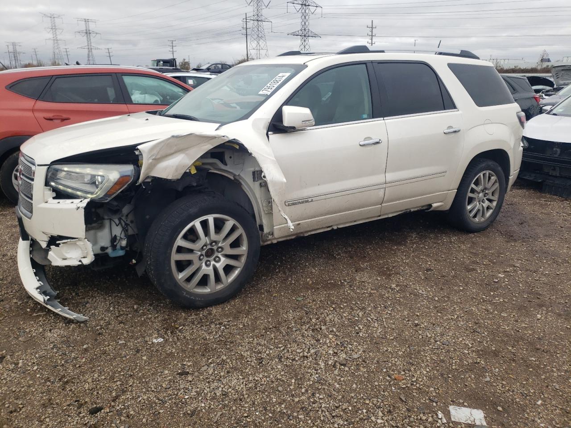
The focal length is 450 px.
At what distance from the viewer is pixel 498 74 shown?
504 centimetres

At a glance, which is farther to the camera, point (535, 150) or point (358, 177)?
point (535, 150)

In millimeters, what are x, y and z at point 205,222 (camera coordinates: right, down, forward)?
(-569, 62, 3189)

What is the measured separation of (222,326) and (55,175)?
1.50 meters

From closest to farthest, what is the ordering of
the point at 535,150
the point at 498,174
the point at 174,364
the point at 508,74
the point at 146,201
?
the point at 174,364, the point at 146,201, the point at 498,174, the point at 535,150, the point at 508,74

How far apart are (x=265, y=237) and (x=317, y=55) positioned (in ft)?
5.73

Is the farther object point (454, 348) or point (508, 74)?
point (508, 74)

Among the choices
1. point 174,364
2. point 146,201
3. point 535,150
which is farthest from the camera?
point 535,150

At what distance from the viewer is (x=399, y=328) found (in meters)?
3.12

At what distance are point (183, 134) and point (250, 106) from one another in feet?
2.53

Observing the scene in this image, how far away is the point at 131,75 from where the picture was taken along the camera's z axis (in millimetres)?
6402

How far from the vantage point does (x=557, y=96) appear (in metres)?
10.1

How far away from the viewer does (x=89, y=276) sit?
3.81m

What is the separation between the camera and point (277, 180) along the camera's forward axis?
3051 mm

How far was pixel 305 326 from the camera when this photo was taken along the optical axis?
3127 mm

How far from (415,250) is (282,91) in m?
2.11

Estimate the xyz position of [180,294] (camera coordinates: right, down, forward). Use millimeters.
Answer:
(-738, 568, 3148)

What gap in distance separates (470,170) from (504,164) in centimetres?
65

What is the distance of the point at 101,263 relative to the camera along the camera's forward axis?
3207 millimetres

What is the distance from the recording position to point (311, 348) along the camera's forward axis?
9.44 feet

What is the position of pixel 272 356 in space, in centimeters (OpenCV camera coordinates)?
(-8, 90, 281)

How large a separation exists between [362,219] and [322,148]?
88cm

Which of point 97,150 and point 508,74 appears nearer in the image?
point 97,150
